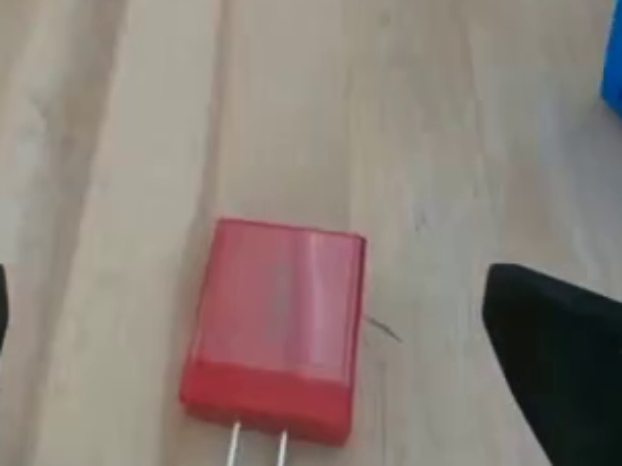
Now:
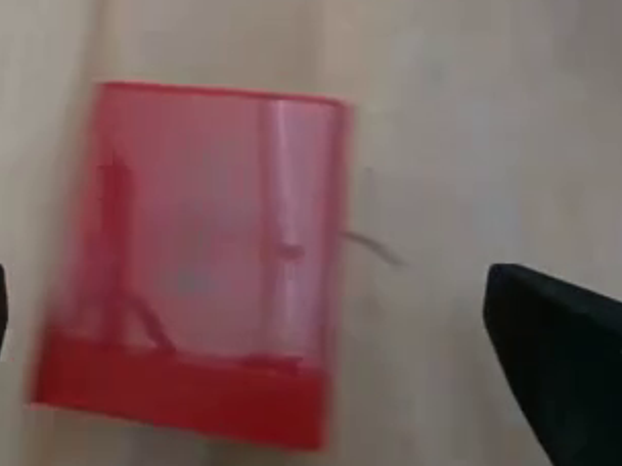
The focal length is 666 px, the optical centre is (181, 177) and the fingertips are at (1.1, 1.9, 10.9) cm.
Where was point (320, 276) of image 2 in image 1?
[350, 334]
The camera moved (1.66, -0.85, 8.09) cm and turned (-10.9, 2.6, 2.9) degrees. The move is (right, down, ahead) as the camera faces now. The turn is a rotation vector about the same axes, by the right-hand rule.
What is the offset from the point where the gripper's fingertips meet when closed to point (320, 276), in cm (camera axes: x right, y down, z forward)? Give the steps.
Same point in image 1: (350, 334)
Lens distortion: small
Corrected for the turn = (350, 334) rotated by (10.9, -2.6, -2.9) degrees = (319, 196)
Parallax in y = 196 - 276 = -80 px
Pixels from centre = 196 - 177 = 19 px
Depth = (focal length · move down - pixels from centre · move ahead) / parallax = (666 · (-0.85) - 19 · 8.09) / (-80) = (-566.1 - 153.71) / (-80) = -719.81 / (-80) = 9.0 cm
Right of the camera = (x - centre x) · depth / focal length = (320 - 181) · 9.0 / 666 = 1.9 cm
Down from the camera = (y - centre y) · depth / focal length = (276 - 177) · 9.0 / 666 = 1.3 cm
Offset = (right, down, depth) - fingertips = (1.9, 1.3, 9.0) - (1.1, 1.9, 10.9) = (0.8, -0.6, -1.9) cm
Would the fingertips close on that exact spot? maybe
